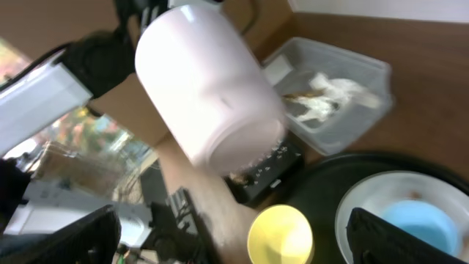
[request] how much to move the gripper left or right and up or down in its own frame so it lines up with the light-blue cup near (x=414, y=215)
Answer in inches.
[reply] 9.1 to the right and 6.0 down
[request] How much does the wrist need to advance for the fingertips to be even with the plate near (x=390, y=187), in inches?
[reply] 9.8
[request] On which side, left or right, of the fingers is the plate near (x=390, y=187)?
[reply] right
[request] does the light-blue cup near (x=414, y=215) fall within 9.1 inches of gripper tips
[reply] No.
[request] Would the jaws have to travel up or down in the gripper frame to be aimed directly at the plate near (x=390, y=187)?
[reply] down
